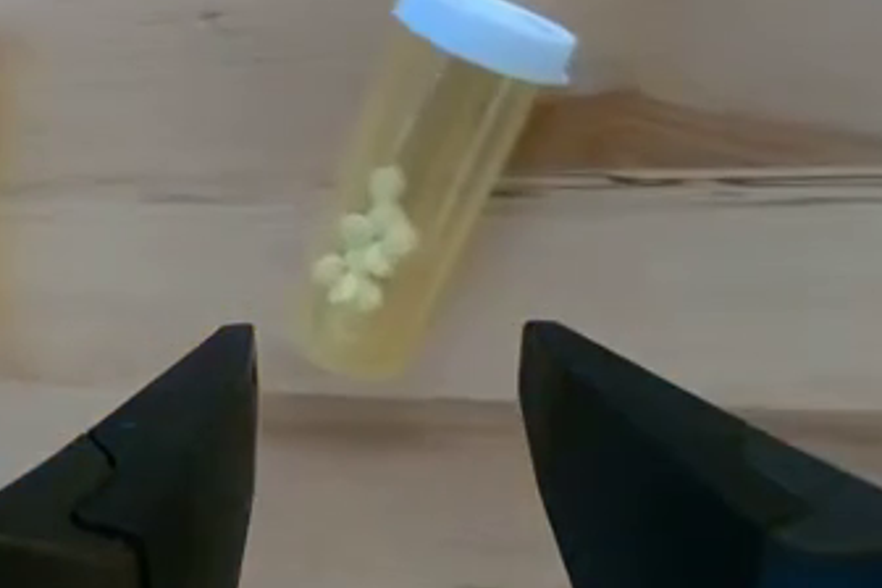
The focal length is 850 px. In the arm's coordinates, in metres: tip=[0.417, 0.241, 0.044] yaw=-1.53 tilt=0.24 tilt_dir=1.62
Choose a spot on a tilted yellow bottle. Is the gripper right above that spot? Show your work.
Tilted yellow bottle: pixel (416, 185)
Going straight down, the gripper lands at: (443, 229)
Error right in the image ~ -0.005 m
Error up in the image ~ 0.008 m
Image right, in the arm's axes = (cos(yaw), sin(yaw)) = (cos(-1.53), sin(-1.53)) = (0.041, -0.999)
Image up, in the arm's axes = (-sin(yaw), cos(yaw)) = (0.999, 0.041)
Move = error right * image right + error up * image up = -0.005 * (0.041, -0.999) + 0.008 * (0.999, 0.041) = (0.008, 0.005) m
Goal = tip + move = (0.417, 0.241) + (0.008, 0.005) = (0.425, 0.246) m
Length of the move = sqrt(0.008**2 + 0.005**2) = 0.009 m
Lined up (within 0.02 m)? 0.009 < 0.02, so yes
